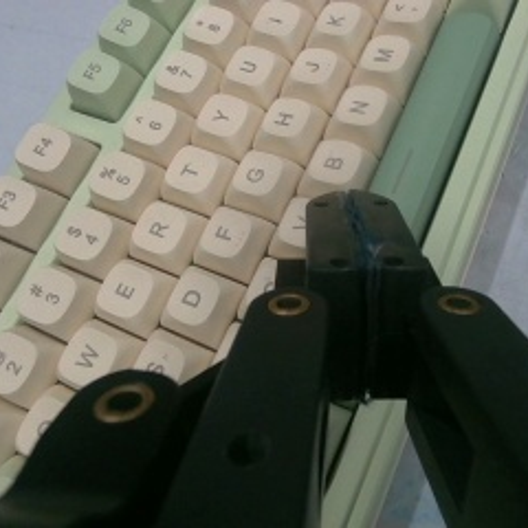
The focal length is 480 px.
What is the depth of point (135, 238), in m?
0.128
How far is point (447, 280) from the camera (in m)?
0.120
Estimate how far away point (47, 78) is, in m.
0.210
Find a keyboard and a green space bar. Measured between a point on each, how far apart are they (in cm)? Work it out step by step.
Keyboard: pixel (238, 106), depth ≈ 13.9 cm
Green space bar: pixel (419, 155), depth ≈ 12.4 cm
Difference across the image ≈ 5.2 cm
Depth difference = 13.9 - 12.4 = 1.5 cm
Distance = √(difference across the image² + depth difference²) = √(5.2² + 1.5²) = 5.4 cm
